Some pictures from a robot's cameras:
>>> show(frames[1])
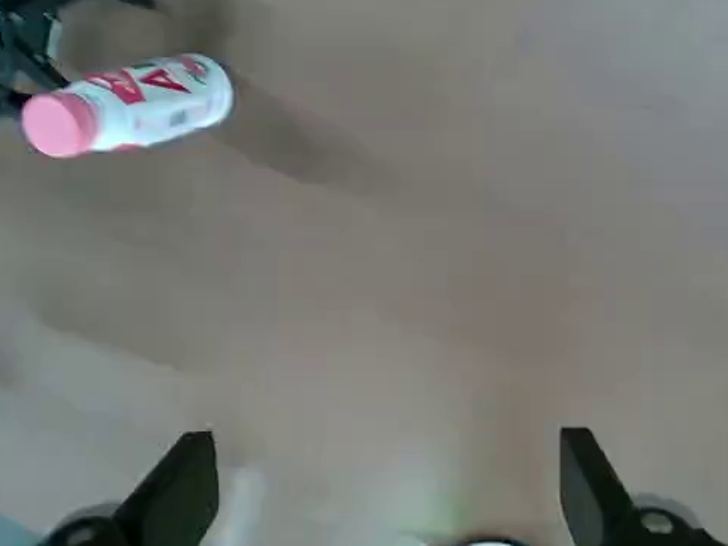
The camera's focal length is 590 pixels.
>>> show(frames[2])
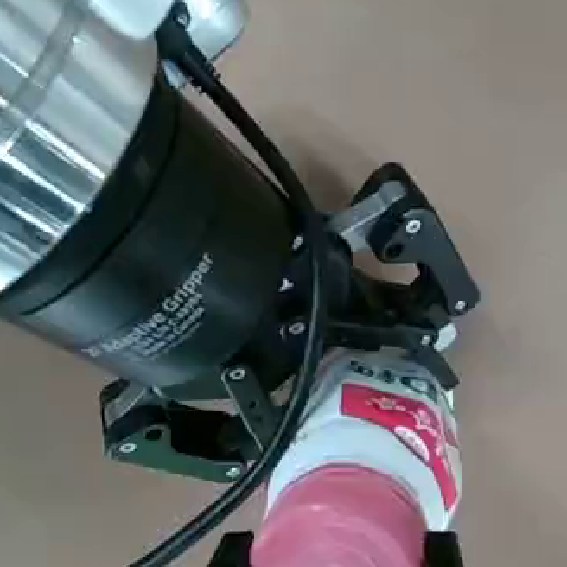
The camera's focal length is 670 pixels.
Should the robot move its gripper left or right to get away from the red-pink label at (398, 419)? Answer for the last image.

Left.

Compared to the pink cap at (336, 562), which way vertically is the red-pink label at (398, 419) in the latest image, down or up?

Up.

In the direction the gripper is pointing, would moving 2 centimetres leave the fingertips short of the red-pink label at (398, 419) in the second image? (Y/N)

Y.

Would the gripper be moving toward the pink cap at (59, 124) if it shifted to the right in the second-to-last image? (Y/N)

N.

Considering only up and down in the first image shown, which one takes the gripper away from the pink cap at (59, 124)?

Down.

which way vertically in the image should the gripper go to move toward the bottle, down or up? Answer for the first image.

Up.

